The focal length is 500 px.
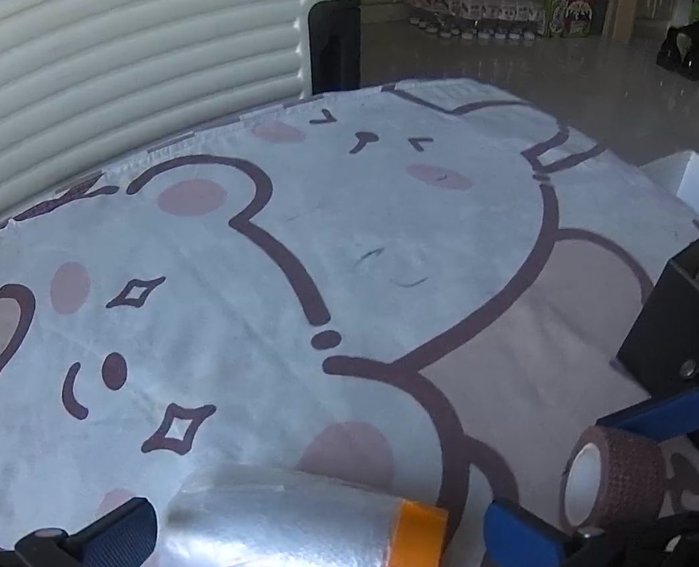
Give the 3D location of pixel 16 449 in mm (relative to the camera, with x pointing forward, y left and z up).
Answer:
(197, 167, -75)

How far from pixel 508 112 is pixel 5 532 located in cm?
51.5

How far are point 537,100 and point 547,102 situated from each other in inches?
0.90

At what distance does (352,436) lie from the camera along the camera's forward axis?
203mm

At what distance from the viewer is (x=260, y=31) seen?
15.25 inches

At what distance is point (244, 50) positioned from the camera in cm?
39.0

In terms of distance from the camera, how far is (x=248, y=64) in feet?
1.318

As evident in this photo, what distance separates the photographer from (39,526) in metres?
0.168

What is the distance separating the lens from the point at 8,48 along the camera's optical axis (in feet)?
0.878

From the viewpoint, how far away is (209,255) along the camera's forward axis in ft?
0.966

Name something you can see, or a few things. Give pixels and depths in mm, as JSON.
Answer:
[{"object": "plastic-wrapped roll", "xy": [304, 551], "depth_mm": 133}]

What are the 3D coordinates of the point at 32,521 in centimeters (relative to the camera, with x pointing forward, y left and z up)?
(17.0, 14.3, -10.0)

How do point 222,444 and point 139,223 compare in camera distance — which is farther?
point 139,223

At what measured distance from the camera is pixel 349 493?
0.498 ft

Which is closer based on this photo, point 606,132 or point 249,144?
point 249,144

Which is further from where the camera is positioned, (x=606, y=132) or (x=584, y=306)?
(x=606, y=132)

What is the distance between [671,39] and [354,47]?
1.611 m

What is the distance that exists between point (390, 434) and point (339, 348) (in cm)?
5.3
